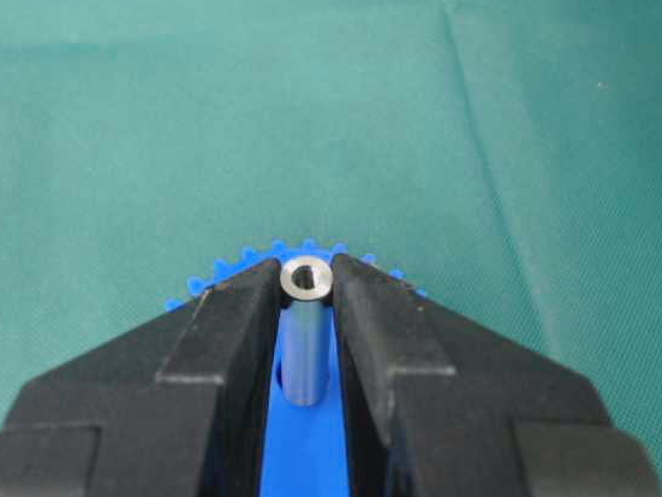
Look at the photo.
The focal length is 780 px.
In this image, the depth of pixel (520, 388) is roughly 87 mm.
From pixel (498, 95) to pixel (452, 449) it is 200 mm.
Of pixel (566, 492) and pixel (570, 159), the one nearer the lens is pixel (566, 492).
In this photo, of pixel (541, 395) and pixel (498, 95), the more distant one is pixel (498, 95).
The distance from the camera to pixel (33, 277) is 231 mm.
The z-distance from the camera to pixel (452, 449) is 77 mm.
